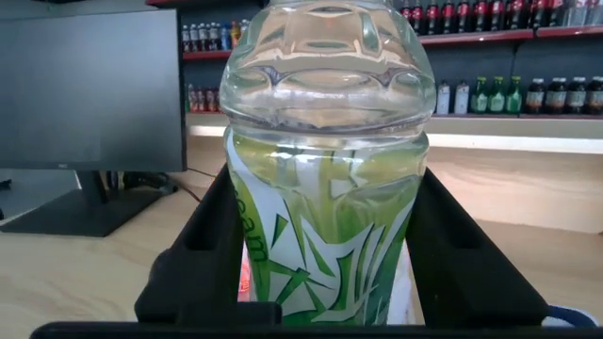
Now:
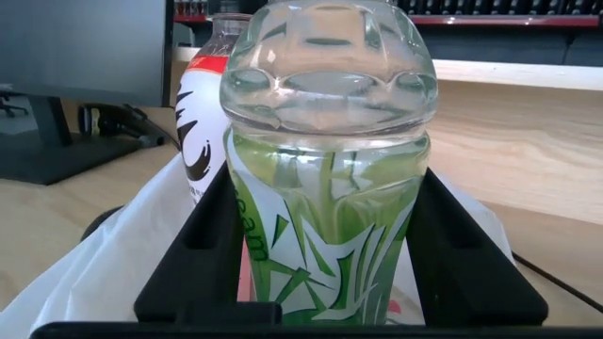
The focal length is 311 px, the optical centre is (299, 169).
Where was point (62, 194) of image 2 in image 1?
[117, 243]
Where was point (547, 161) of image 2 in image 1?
[460, 181]
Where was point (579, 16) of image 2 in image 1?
[519, 30]
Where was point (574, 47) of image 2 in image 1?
[519, 55]
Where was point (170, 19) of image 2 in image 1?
[183, 108]
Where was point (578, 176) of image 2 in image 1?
[481, 190]
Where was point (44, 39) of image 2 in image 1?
[89, 128]
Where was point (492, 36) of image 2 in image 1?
[449, 51]
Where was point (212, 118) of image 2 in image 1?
hidden
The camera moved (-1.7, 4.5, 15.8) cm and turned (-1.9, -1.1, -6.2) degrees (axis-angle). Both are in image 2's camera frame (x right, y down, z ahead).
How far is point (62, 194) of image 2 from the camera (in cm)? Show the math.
Match in image 1: (117, 243)
Lens distortion: small
Without the rotation = (117, 243) rotated by (1.9, 1.1, 6.2) degrees = (120, 212)
Shift in x = 120 - 62 = 58 px
Pixels from centre = 120 - 299 = -179 px
Depth = (focal length * move right - pixels from centre * move ahead) / shift = (311 * (-1.7) - (-179) * 15.8) / 58 = (-528.7 - (-2828.2)) / 58 = 2299.5 / 58 = 39.6 cm
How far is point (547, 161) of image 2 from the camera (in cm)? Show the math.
Match in image 1: (460, 181)
Lens distortion: small
Without the rotation = (460, 181) rotated by (1.9, 1.1, 6.2) degrees = (466, 189)
Shift in x = 466 - 547 = -81 px
Pixels from centre = 466 - 299 = 167 px
Depth = (focal length * move right - pixels from centre * move ahead) / shift = (311 * (-1.7) - 167 * 15.8) / (-81) = (-528.7 - 2638.6) / (-81) = -3167.3 / (-81) = 39.1 cm
